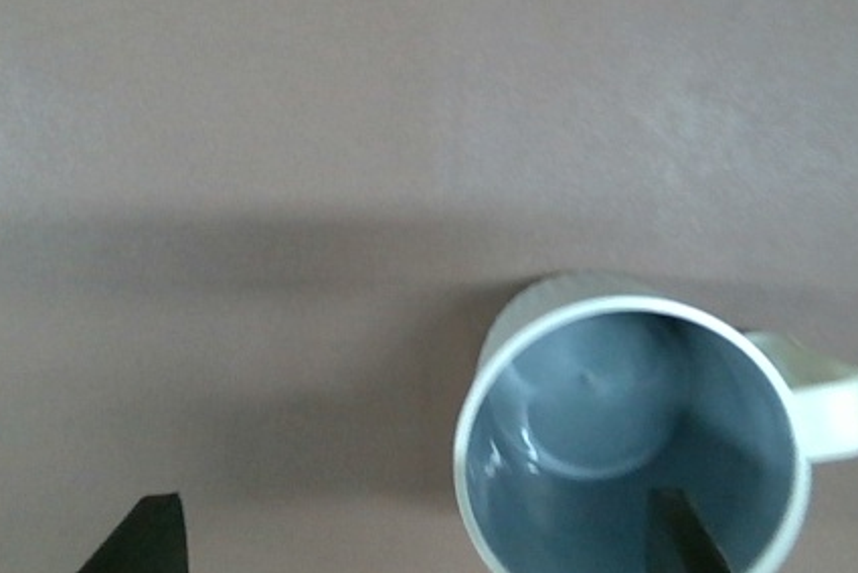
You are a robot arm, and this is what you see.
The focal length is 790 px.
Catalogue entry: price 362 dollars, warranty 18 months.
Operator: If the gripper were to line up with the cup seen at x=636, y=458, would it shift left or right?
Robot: Pretty sure it's right.
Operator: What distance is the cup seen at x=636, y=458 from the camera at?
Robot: The depth is 27.3 cm.
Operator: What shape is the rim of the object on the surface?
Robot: The rim is round.
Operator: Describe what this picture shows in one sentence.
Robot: An empty light-coloured mug with a grey-blue interior stands on a plain brownish-grey surface, with two dark gripper tips at the bottom edge of the view.
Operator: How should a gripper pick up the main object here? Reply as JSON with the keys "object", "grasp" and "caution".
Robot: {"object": "mug", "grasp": "pinch the rim wall with one finger inside and one outside, or grip the handle", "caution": "use gentle force and keep it upright"}
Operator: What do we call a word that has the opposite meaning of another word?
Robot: It is called an antonym.
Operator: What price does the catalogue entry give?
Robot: 362 dollars
